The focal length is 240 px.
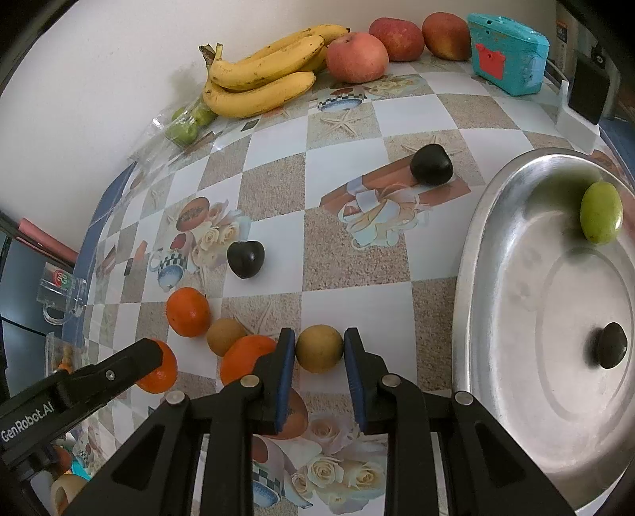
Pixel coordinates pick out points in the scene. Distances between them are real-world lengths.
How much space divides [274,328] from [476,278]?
0.392 ft

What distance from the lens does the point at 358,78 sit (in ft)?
0.67

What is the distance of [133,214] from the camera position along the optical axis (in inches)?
11.77

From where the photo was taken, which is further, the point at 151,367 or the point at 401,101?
the point at 401,101

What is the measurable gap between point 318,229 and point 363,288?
0.172ft

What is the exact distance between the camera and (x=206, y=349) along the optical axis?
0.17m

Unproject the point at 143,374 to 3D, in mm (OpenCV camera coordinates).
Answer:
(-92, 54, 98)

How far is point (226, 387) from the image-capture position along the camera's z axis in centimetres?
7.2

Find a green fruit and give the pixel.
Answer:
(601, 212)

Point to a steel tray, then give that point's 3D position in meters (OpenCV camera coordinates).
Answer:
(475, 254), at (0.071, -0.008, 0.092)

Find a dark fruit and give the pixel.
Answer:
(610, 345)

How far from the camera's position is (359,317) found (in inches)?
5.29

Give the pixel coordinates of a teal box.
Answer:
(506,59)

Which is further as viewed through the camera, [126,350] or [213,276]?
[213,276]

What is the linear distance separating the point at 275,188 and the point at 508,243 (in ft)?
0.58

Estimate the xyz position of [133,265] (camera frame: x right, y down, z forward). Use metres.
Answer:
(-0.238, -0.010, 0.252)

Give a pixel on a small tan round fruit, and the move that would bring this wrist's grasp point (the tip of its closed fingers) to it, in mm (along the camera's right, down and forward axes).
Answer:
(319, 347), offset (1, -1, -16)

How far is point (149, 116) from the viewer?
351 millimetres

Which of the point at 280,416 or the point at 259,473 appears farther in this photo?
the point at 259,473

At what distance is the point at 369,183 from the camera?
0.528 feet

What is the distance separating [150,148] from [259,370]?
0.42 meters

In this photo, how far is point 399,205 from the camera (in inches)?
5.80
